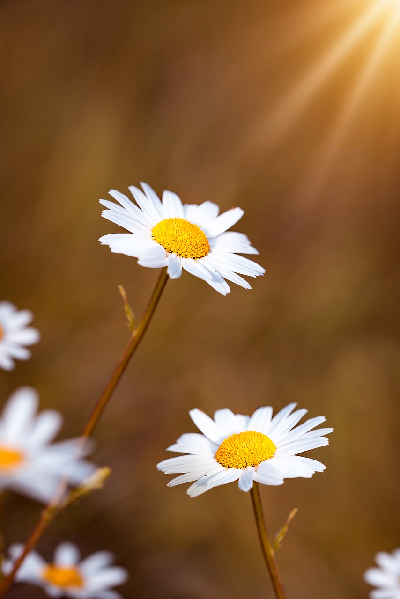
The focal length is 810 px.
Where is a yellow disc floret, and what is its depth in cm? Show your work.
Position in the image: (245, 449)
Edges: (215, 455), (275, 444)
Span in the image = √((275 − 215)² + (455 − 444)²) = 61 px
True span ≈ 1.6 cm
Depth = focal length × true span / span in the image = 810 × 1.6 / 61 = 21.2 cm
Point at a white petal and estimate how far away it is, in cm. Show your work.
Position in the image: (186, 463)
Edges: (156, 466), (216, 461)
Span in the image = √((216 − 156)² + (466 − 461)²) = 60 px
True span ≈ 1.5 cm
Depth = focal length × true span / span in the image = 810 × 1.5 / 60 = 20.2 cm
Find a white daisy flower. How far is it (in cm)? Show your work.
Position in the image: (246, 449)
Edges: (157, 464), (332, 430)
Span in the image = √((332 − 157)² + (464 − 430)²) = 178 px
True span ≈ 4.7 cm
Depth = focal length × true span / span in the image = 810 × 4.7 / 178 = 21.4 cm
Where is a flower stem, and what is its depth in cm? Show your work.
Position in the image: (127, 355)
Edges: (0, 595), (166, 266)
Span in the image = √((166 − 0)² + (595 − 266)²) = 369 px
True span ≈ 9.7 cm
Depth = focal length × true span / span in the image = 810 × 9.7 / 369 = 21.3 cm
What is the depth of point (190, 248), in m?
0.241
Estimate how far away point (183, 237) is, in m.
0.244
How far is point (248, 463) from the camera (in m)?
0.210
